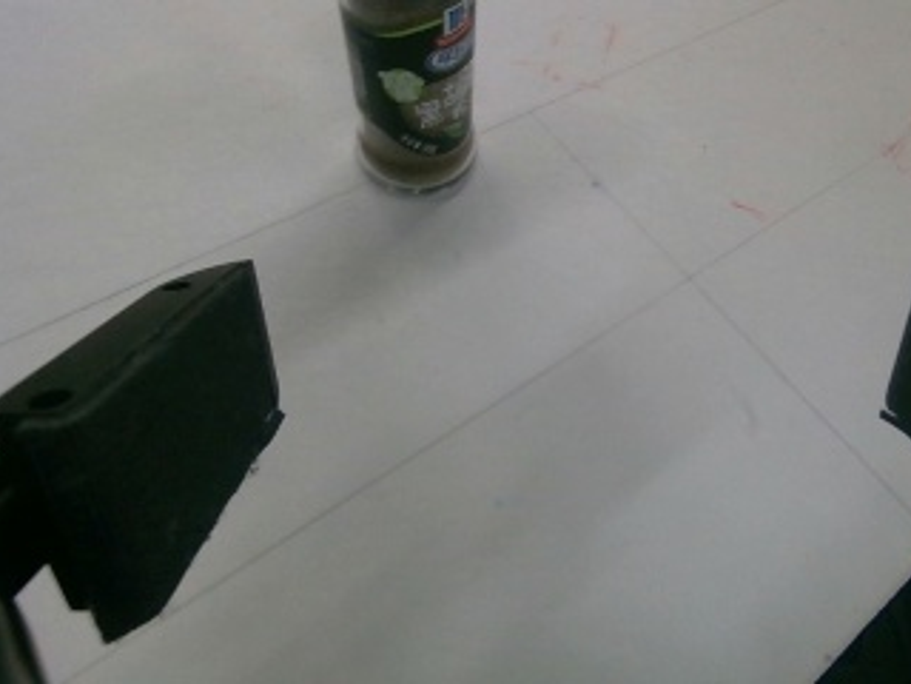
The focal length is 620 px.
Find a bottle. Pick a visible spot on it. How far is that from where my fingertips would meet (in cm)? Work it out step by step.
Where the fingertips would meet: at (571, 315), depth ≈ 10.8 cm
Bottle: at (411, 35), depth ≈ 16.1 cm
Ahead = object depth - fingertip depth = 16.1 - 10.8 = 5.3 cm
Right of the fingertips ≈ -3.9 cm
Down from the fingertips ≈ -7.6 cm
Straight-line distance = sqrt(ahead^2 + right^2 + down^2) = sqrt(5.3^2 + (-3.9)^2 + (-7.6)^2) = 10.1 cm
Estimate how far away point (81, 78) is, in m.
0.222
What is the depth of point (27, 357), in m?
0.171
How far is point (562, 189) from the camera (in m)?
0.223
